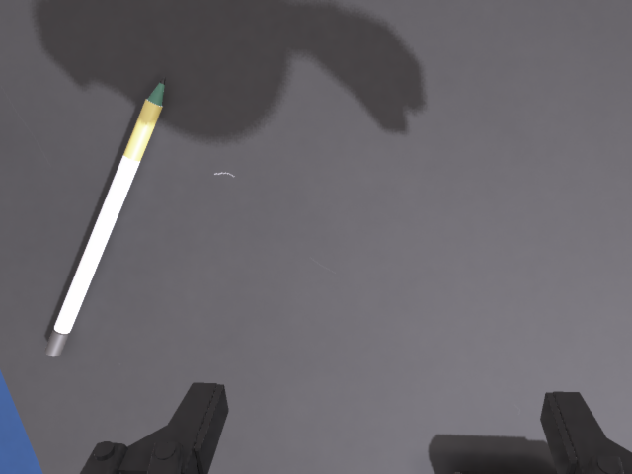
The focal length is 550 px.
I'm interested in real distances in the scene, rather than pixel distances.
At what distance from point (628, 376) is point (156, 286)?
215 millimetres

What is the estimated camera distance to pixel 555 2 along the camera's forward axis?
20.7 centimetres

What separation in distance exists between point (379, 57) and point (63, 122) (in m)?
0.15

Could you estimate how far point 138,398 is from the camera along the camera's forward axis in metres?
0.28

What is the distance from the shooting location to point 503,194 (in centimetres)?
22.3

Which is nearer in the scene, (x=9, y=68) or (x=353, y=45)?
(x=353, y=45)

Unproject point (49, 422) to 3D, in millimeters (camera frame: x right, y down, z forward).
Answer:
(-137, 95, 290)

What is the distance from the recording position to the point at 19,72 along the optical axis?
0.26 meters

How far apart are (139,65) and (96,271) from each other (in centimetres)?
9.9

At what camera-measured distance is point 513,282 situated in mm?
228

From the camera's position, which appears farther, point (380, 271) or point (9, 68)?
point (9, 68)

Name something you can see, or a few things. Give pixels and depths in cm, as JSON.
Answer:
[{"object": "pen", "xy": [106, 219], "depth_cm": 25.6}]

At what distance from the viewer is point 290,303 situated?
0.25m

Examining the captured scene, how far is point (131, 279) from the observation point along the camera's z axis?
0.27 m

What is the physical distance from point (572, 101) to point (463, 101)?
4.2 centimetres

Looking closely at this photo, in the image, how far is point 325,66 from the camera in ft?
0.75

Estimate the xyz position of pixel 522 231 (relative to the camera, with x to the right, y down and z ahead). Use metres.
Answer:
(0.087, -0.002, 0.224)
